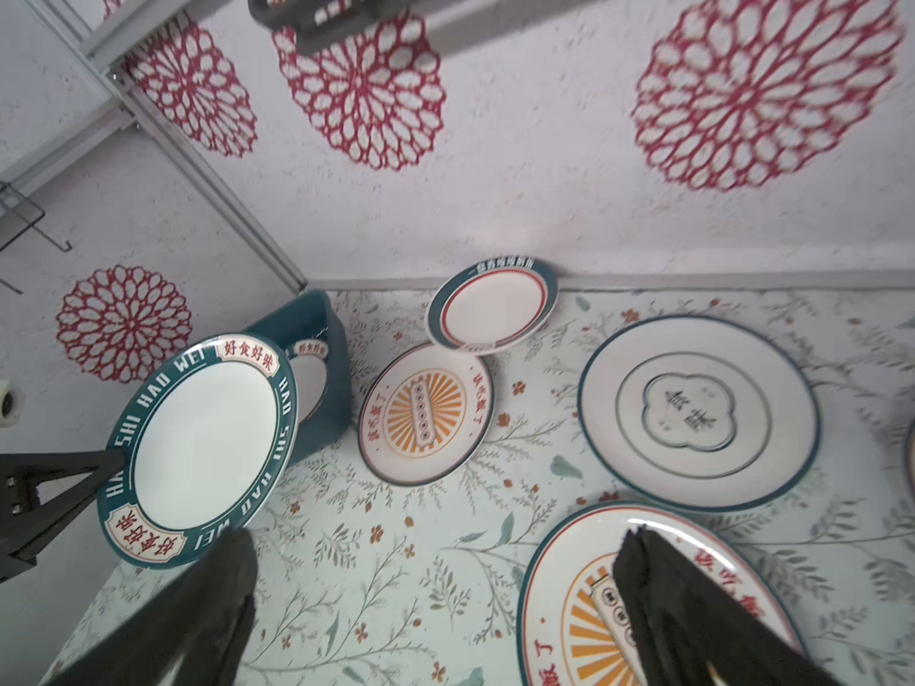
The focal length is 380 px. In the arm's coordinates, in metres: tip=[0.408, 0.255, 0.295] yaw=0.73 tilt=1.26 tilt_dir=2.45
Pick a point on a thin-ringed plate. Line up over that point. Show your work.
Thin-ringed plate: pixel (497, 301)
Spot straight below the gripper: (604, 663)
Error right in the image ≈ -0.036 m
Error up in the image ≈ 0.361 m
Image right, in the arm's axes = (cos(yaw), sin(yaw)) = (cos(0.73), sin(0.73)) = (0.745, 0.667)
Image up, in the arm's axes = (-sin(yaw), cos(yaw)) = (-0.667, 0.745)
Move = error right × image right + error up × image up = -0.036 × (0.745, 0.667) + 0.361 × (-0.667, 0.745) = (-0.268, 0.245) m
Goal = tip + move = (0.408, 0.255) + (-0.268, 0.245) = (0.140, 0.500) m
Length of the move = √((-0.268)² + 0.245²) = 0.363 m
Lined up already (within 0.02 m)? 0.363 ≥ 0.02, so no
